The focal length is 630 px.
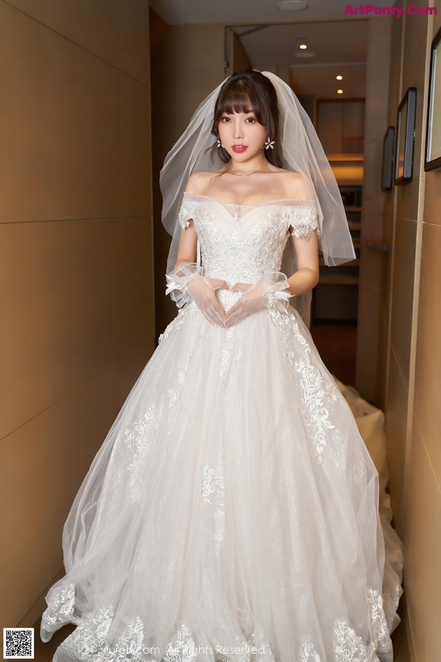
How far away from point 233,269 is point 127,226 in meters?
1.08

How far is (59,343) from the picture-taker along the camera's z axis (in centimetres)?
232

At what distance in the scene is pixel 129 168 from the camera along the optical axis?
10.1ft

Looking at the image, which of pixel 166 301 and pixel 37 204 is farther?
pixel 166 301

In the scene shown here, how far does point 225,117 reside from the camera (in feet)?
6.93

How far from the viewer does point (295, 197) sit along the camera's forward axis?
216cm

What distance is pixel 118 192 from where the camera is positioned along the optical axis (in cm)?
293

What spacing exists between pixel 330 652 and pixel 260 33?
4.16 metres

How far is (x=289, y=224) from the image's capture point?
215cm

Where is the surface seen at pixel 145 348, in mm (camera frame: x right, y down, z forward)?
(-407, 93, 3396)

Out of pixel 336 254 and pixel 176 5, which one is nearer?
pixel 336 254

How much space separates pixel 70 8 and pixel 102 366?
1425mm

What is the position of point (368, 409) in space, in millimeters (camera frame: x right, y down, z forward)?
(880, 466, 3729)

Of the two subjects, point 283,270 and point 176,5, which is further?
point 176,5

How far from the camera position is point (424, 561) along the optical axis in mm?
1833

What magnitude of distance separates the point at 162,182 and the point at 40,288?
0.64 metres

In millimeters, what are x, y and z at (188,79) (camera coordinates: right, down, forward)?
(-227, -1779, 4449)

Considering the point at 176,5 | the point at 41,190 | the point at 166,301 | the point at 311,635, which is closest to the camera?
the point at 311,635

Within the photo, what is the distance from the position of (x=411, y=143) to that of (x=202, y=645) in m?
2.00

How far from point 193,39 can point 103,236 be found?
2.35 metres

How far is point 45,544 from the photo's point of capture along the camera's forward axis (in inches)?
89.4

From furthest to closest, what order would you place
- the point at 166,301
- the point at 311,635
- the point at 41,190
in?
the point at 166,301 > the point at 41,190 > the point at 311,635

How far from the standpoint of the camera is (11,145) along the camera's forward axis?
6.31ft
